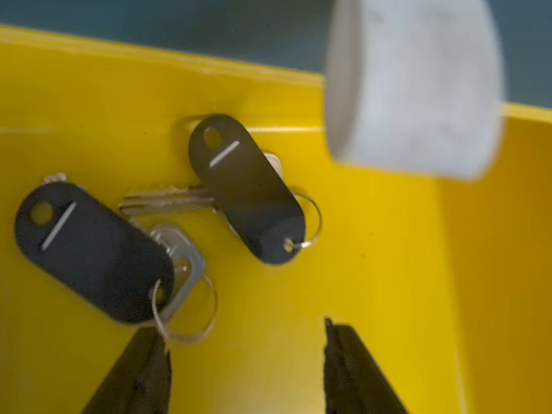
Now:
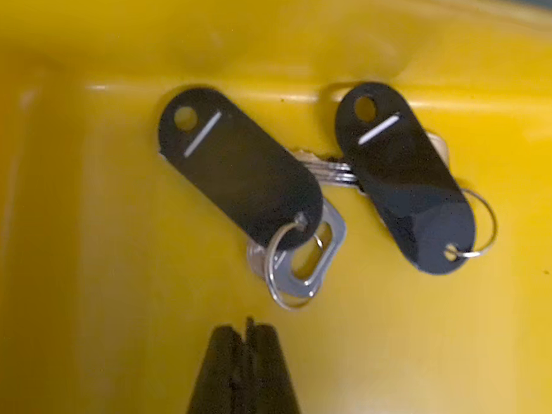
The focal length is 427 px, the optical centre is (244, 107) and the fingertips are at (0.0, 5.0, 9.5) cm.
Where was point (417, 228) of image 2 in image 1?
[261, 236]
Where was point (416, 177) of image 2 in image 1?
[258, 197]
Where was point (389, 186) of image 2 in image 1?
[237, 205]
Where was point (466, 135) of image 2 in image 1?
[296, 150]
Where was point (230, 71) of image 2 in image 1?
[88, 112]
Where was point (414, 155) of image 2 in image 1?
[255, 176]
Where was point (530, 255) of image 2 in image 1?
[349, 241]
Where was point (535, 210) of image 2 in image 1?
[351, 205]
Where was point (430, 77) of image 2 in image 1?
[265, 106]
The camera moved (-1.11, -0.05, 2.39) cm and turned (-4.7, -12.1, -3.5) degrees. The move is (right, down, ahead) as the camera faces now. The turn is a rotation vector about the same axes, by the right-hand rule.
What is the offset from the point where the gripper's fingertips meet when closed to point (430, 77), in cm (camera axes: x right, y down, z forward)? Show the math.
In image 1: (265, 106)
Lens distortion: small
Without the rotation = (265, 106) rotated by (4.7, 12.1, 3.5) degrees = (359, 74)
Disparity in x = 359 - 430 = -71 px
Pixels from centre = 359 - 244 = 115 px
Depth = (focal length × move right - pixels from centre × move ahead) / disparity = (427 × (-1.11) - 115 × 2.39) / (-71) = (-473.97 - 274.85) / (-71) = -748.82 / (-71) = 10.5 cm
Right of the camera = (x - centre x) × depth / focal length = (430 - 244) × 10.5 / 427 = 4.6 cm
Down from the camera = (y - centre y) × depth / focal length = (77 - 107) × 10.5 / 427 = -0.7 cm
Offset = (right, down, depth) - fingertips = (4.6, -0.7, 10.5) - (0.0, 5.0, 9.5) = (4.6, -5.7, 1.0) cm
Between the fingers? no
